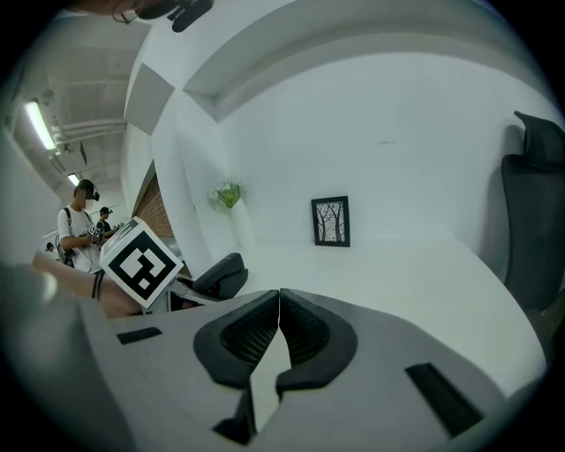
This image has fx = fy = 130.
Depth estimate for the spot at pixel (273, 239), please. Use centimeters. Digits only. 52.6
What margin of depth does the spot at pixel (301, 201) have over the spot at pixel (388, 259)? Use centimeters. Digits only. 15.8
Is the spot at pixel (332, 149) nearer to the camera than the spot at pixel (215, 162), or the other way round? spot at pixel (332, 149)
